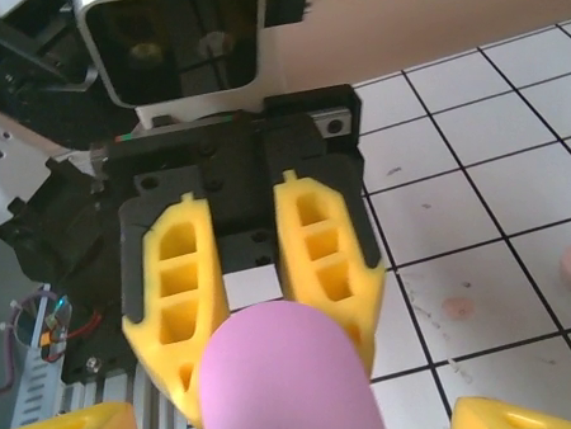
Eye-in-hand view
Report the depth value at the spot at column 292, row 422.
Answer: around 107 mm
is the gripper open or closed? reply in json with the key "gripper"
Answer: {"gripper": "open"}
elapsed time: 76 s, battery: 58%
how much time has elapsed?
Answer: 76 seconds have elapsed.
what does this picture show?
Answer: it shows a black robot gripper with yellow fingers and a pinkish-purple object by their tips, over a white surface with black grid lines.
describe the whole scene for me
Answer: a robot gripper with yellow fingers on a black mount faces the camera, with a rounded pinkish-purple object right in front of it. behind it is a white surface with a grid of black lines and a few smudges. there's some wiring and metal hardware on the left, and the tips of two more yellow fingers poke in at the bottom.
